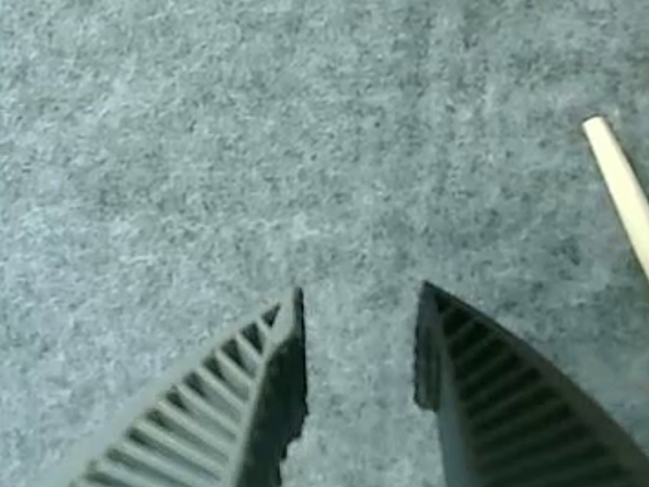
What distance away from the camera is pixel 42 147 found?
0.19 m

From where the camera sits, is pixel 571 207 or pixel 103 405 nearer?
pixel 571 207

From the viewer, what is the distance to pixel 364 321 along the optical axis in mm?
160

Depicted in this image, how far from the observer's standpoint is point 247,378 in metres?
0.11

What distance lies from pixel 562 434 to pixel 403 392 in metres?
0.06

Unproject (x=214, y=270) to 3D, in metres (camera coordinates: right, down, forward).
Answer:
(-0.022, 0.005, 0.171)

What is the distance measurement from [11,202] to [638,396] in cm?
13.5

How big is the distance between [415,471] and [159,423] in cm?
6.8

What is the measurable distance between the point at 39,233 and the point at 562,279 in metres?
0.11

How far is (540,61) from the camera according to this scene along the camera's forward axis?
15.6 cm

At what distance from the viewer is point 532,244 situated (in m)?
0.15

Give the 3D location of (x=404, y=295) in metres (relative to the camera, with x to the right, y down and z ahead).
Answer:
(0.015, 0.010, 0.159)

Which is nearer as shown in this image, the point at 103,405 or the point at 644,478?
the point at 644,478

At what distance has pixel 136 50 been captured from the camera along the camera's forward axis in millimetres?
181

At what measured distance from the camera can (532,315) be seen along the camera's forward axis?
15.1cm

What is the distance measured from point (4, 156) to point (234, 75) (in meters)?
0.06

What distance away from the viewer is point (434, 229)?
0.519 feet

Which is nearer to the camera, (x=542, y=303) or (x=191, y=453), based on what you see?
(x=191, y=453)

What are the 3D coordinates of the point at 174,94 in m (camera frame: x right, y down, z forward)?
(-0.032, -0.032, 0.178)

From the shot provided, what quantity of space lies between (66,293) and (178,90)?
0.161 ft

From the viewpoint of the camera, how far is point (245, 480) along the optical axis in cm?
9.4

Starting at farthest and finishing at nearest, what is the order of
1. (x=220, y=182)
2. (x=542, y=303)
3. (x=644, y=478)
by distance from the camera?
(x=220, y=182)
(x=542, y=303)
(x=644, y=478)

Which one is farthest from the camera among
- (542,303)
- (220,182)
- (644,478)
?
(220,182)
